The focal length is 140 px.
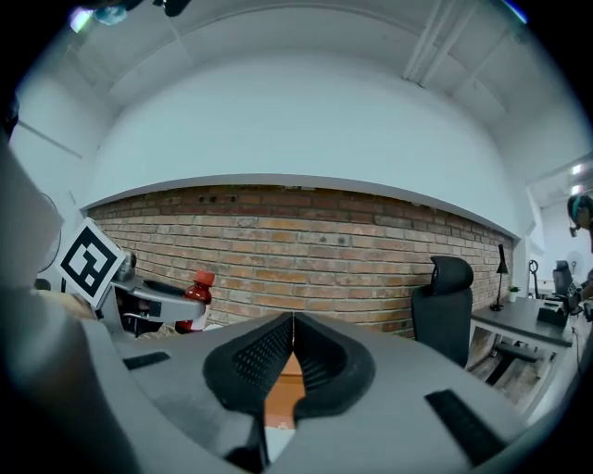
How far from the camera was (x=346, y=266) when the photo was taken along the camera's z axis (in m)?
0.585

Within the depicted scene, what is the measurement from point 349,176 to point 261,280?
0.558m

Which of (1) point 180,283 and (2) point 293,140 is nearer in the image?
(2) point 293,140

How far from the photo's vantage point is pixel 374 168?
1.606 ft

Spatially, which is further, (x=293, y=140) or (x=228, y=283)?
(x=228, y=283)

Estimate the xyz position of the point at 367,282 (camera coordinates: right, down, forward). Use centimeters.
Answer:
(31.6, 19.4, 57.4)

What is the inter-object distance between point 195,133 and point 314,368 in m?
0.943

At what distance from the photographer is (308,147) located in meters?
0.501

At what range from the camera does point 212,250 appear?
604mm

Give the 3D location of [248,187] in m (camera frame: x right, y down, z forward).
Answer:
(-0.231, -0.251, 0.632)

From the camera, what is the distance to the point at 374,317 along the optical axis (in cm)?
55.4

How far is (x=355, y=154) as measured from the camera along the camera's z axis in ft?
1.630

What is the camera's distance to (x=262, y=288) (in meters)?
0.581

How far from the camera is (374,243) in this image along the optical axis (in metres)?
0.593

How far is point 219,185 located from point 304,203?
0.445 meters

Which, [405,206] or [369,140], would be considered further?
[405,206]

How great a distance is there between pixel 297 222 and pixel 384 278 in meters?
0.473

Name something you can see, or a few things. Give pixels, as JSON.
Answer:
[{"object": "box", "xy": [283, 394]}]
